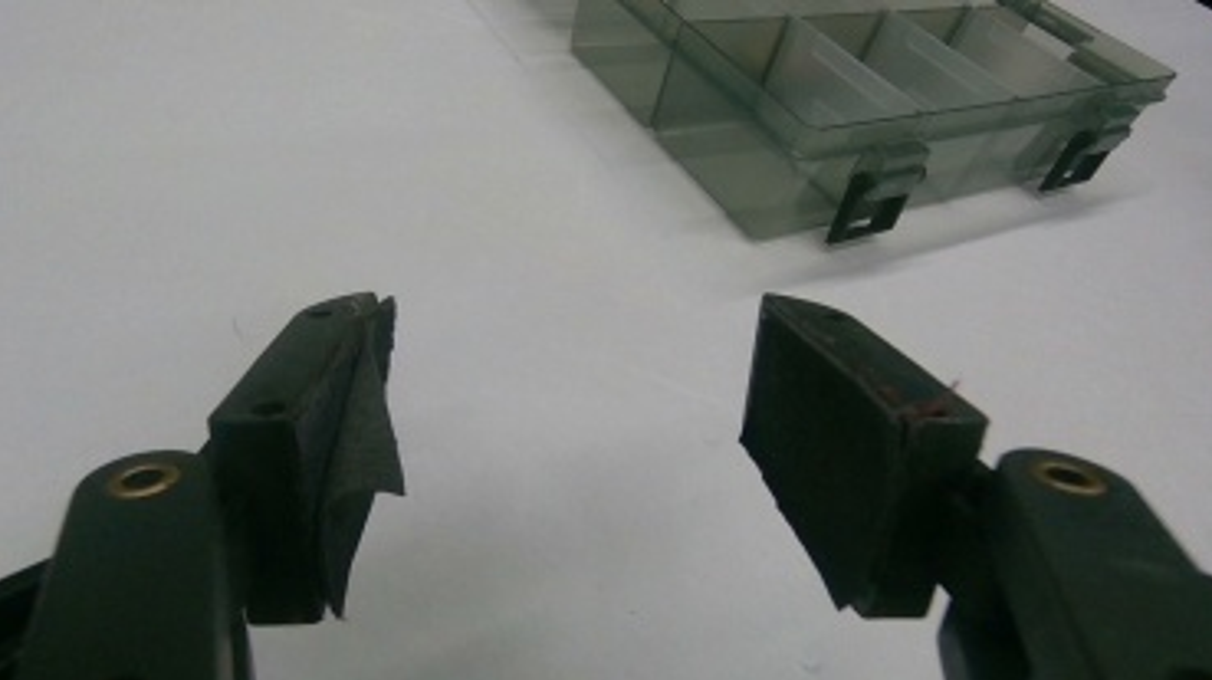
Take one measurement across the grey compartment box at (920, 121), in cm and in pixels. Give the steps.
True span ~ 18.2 cm
Edge pixels: (638, 121), (1131, 121)
Span in pixels = 1131 - 638 = 493 px
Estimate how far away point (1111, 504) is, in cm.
6.8
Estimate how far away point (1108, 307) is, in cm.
24.1
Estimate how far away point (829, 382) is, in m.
0.09
